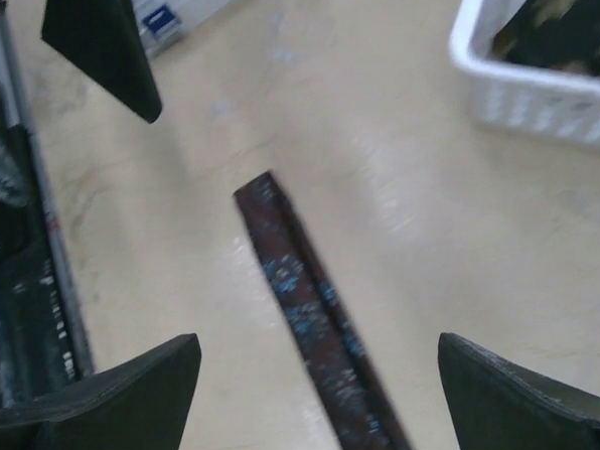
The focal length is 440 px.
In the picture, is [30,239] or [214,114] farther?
[30,239]

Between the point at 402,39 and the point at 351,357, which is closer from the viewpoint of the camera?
the point at 351,357

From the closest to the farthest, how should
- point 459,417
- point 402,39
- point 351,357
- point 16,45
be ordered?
point 459,417
point 351,357
point 402,39
point 16,45

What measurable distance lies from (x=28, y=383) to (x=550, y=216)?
42.3 cm

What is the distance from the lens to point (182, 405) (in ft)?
0.424

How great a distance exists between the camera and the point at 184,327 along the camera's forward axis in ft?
1.114

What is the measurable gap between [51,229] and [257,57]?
0.241 meters

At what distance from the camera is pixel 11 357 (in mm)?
382

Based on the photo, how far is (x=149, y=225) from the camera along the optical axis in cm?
37.2

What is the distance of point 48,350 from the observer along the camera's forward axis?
37.3cm

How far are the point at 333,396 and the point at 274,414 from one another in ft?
0.168

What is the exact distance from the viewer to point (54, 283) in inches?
15.35

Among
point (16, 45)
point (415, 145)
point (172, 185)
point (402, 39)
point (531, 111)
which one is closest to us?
point (531, 111)

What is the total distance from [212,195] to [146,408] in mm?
265

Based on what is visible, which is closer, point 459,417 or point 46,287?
point 459,417

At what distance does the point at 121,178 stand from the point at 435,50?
282 mm

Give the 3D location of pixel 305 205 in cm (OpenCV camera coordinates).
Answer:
(0.5, -1.4, 32.8)

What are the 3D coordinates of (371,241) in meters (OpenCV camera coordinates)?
(0.051, 0.011, 0.305)

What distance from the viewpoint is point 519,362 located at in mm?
257

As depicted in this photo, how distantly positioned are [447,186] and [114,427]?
0.258m

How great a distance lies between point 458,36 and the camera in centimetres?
22.5

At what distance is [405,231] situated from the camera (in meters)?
0.298

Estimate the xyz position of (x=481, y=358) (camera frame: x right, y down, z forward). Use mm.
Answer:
(46, 34, 108)
